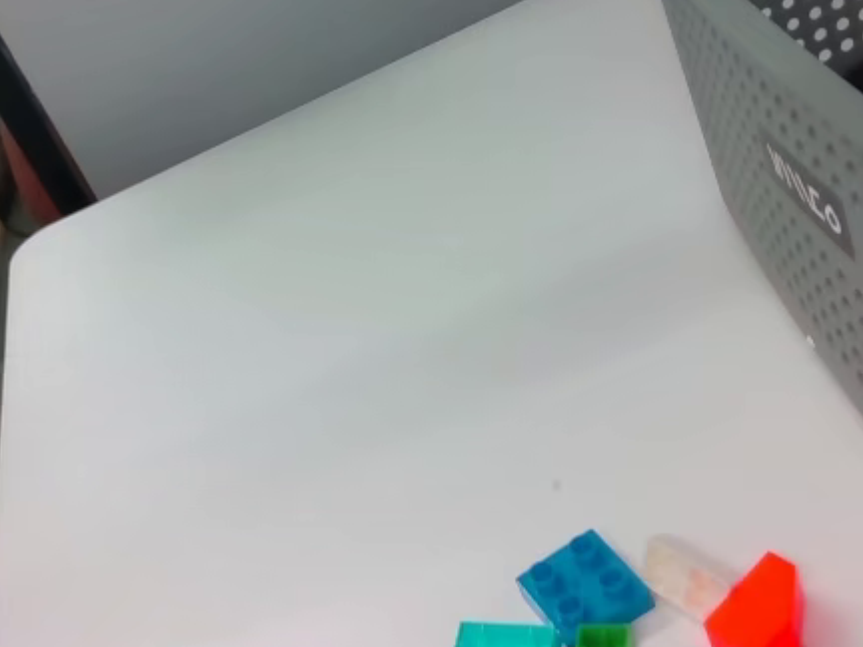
> Moving the blue block at (582, 586) toward the red block at (756, 626): is that a move to the left or to the right in this view?
right
> Please say whether the blue block at (582, 586) is narrow enough for gripper fingers that open to 5 cm. (yes/no)
yes
